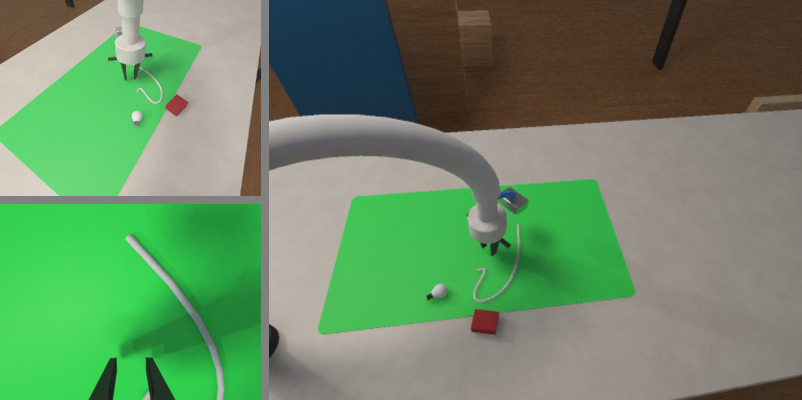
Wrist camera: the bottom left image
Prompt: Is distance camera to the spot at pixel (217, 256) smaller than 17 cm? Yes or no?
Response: Yes.

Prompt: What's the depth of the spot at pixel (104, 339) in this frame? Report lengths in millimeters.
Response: That's 125 mm.

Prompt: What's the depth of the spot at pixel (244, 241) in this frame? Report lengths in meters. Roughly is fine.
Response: Maybe 0.10 m.

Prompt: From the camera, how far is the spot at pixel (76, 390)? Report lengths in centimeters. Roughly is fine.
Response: Maybe 14 cm.

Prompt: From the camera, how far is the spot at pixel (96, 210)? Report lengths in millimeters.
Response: It's about 101 mm away.

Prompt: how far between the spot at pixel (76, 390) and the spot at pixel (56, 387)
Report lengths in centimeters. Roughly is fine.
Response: Just about 2 cm.

